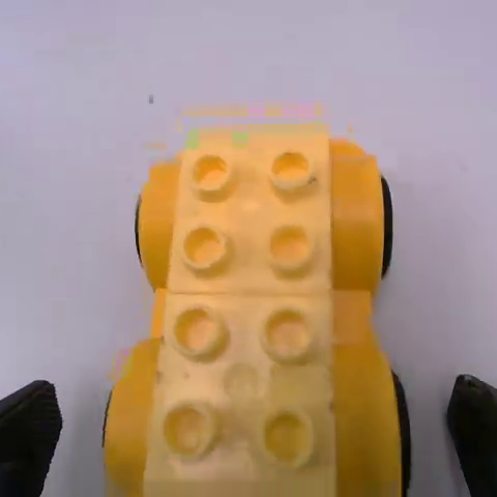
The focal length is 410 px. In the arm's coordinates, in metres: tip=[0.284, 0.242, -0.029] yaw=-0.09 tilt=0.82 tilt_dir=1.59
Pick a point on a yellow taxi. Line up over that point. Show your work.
Yellow taxi: pixel (249, 311)
Going straight down, the gripper lands at: (252, 402)
Gap right in the image ~ 0.004 m
Gap up in the image ~ 0.014 m
Image right, in the arm's axes = (cos(yaw), sin(yaw)) = (cos(-0.09), sin(-0.09)) = (0.996, -0.090)
Image up, in the arm's axes = (-sin(yaw), cos(yaw)) = (0.090, 0.996)
Move = gap right * image right + gap up * image up = 0.004 * (0.996, -0.090) + 0.014 * (0.090, 0.996) = (0.005, 0.014) m
New position = tip + move = (0.284, 0.242) + (0.005, 0.014) = (0.289, 0.256) m
Length of the move = sqrt(0.005**2 + 0.014**2) = 0.015 m
Lined up already (within 0.02 m)? 0.015 < 0.02, so yes
